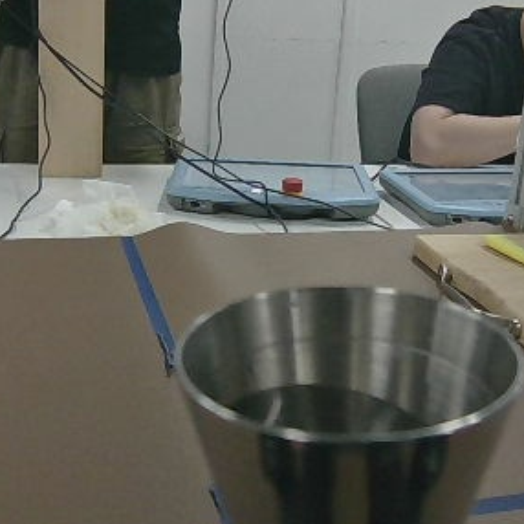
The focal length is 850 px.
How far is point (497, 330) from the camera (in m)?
0.214
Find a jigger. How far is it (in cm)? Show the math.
Position in the image: (347, 449)
Opposite edges: (206, 455), (493, 455)
Size in the image = 493 - 206 = 287 px
Physical size ≈ 6.6 cm
Distance = focal length · physical size / size in the image = 850 · 6.6 / 287 = 19.5 cm
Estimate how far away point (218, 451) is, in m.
0.195
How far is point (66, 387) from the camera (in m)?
0.471
